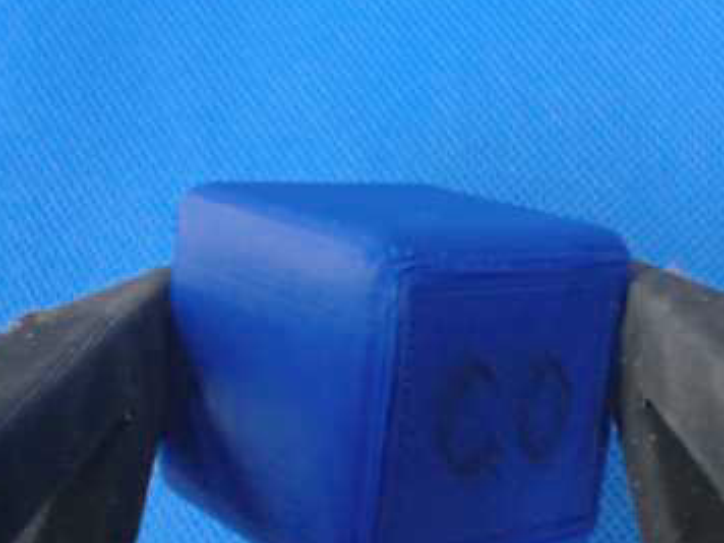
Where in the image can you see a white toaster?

white toaster not visible

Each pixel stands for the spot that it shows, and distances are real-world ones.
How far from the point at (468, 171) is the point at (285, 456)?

around 74 millimetres

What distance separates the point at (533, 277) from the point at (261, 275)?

around 27 millimetres

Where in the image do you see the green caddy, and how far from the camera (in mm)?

not in this picture

